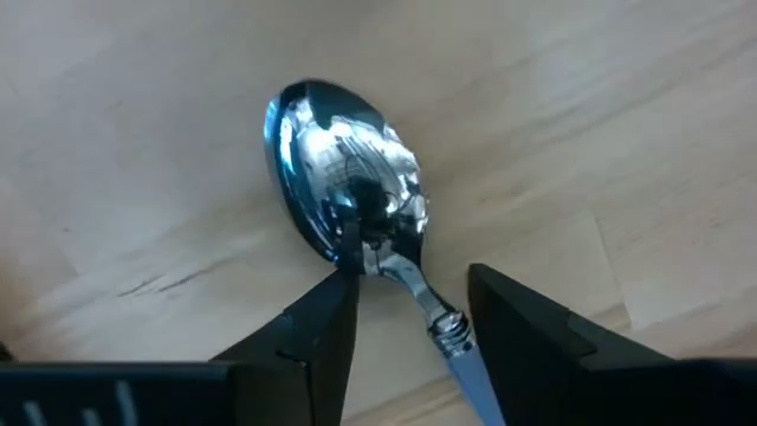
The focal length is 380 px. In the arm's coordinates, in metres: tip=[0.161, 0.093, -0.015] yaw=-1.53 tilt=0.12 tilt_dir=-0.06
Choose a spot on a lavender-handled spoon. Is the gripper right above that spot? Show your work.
Lavender-handled spoon: at (355, 179)
Where the gripper would land: (416, 283)
Gap right in the picture ≈ -0.017 m
Gap up in the picture ≈ 0.032 m
Picture right, in the arm's axes = (cos(yaw), sin(yaw)) = (cos(-1.53), sin(-1.53)) = (0.041, -0.999)
Picture up, in the arm's axes = (-sin(yaw), cos(yaw)) = (0.999, 0.041)
Move = gap right × picture right + gap up × picture up = -0.017 × (0.041, -0.999) + 0.032 × (0.999, 0.041) = (0.031, 0.018) m
New position = tip + move = (0.161, 0.093) + (0.031, 0.018) = (0.192, 0.111) m
Length of the move = √(0.031² + 0.018²) = 0.036 m
Lined up (within 0.02 m)? 0.036 ≥ 0.02, so no
